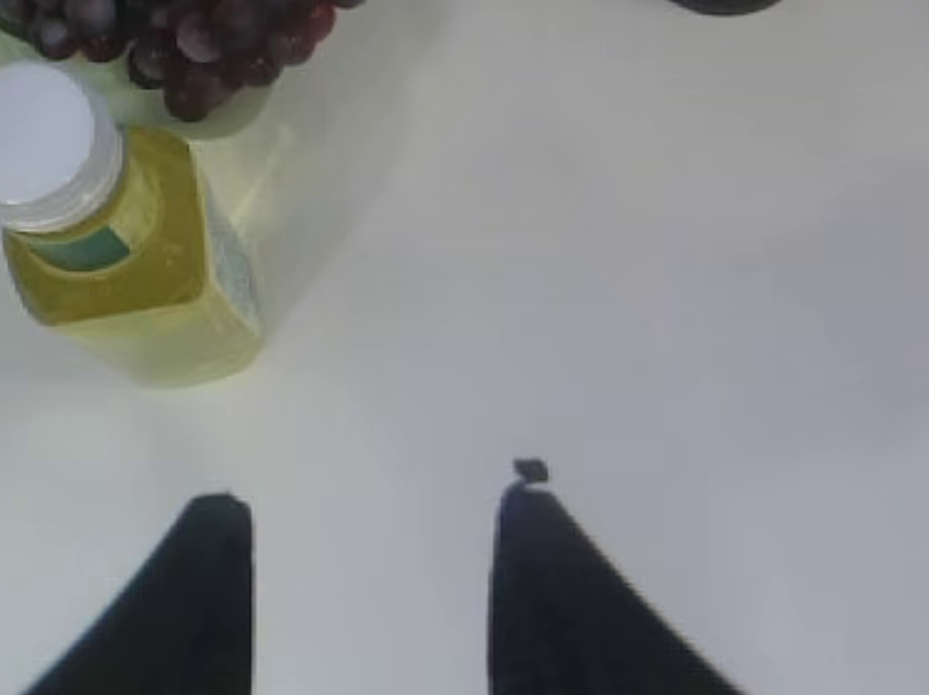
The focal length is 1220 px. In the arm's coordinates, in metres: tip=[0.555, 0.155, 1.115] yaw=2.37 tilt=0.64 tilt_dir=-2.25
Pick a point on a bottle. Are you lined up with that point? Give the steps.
Bottle: at (128, 260)
Spot straight below the gripper: (421, 602)
Offset right in the image: about -0.081 m
Offset up in the image: about 0.094 m
Image right, in the arm's axes = (cos(yaw), sin(yaw)) = (cos(2.37), sin(2.37)) = (-0.717, 0.697)
Image up, in the arm's axes = (-sin(yaw), cos(yaw)) = (-0.697, -0.717)
Move = offset right * image right + offset up * image up = -0.081 * (-0.717, 0.697) + 0.094 * (-0.697, -0.717) = (-0.007, -0.124) m
Goal = tip + move = (0.555, 0.155) + (-0.007, -0.124) = (0.548, 0.031) m
Length of the move = sqrt((-0.007)^2 + (-0.124)^2) = 0.124 m
Lined up (within 0.02 m)? 0.124 >= 0.02, so no
